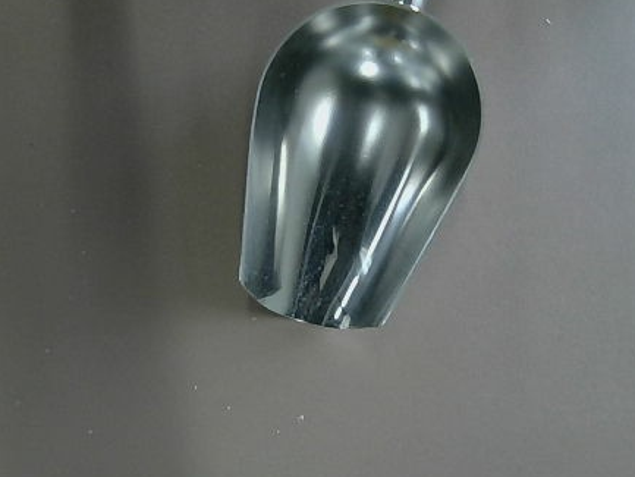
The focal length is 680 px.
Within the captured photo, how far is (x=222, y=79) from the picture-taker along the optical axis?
0.324m

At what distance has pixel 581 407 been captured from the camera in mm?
335

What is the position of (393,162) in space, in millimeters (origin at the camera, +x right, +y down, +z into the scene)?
(34, -34, 302)

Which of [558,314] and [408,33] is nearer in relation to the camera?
[408,33]

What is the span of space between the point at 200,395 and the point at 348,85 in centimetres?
16.1

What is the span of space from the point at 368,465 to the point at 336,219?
124 mm

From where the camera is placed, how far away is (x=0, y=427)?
321 mm

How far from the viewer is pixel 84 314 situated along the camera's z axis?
323 mm

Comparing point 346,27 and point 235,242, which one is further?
point 235,242

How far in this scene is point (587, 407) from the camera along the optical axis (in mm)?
335

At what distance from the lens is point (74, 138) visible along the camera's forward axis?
0.321 meters

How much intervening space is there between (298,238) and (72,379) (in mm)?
128

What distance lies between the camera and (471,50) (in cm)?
32.9

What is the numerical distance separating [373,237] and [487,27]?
0.388ft

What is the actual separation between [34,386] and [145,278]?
7.4cm

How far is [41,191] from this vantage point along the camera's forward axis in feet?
1.052

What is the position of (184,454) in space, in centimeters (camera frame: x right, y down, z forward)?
(-6.4, 10.4, 32.6)

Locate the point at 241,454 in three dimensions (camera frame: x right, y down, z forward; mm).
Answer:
(-37, 105, 327)

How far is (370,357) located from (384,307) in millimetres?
32

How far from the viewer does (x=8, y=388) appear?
12.65 inches

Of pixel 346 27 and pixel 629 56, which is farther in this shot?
pixel 629 56
